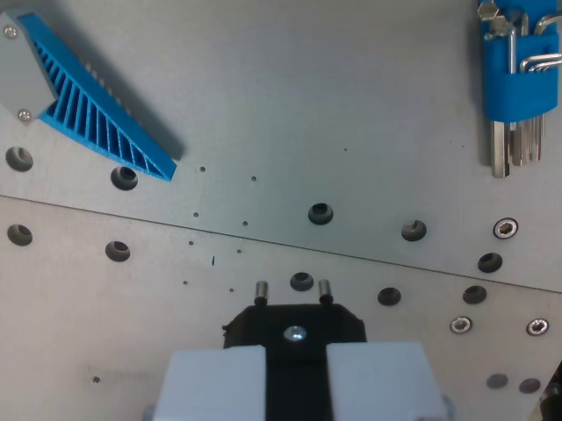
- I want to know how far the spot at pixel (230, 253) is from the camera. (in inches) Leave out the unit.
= 15.6
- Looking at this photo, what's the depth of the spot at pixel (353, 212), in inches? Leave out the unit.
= 15.0
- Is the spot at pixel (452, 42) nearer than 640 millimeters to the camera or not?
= Yes
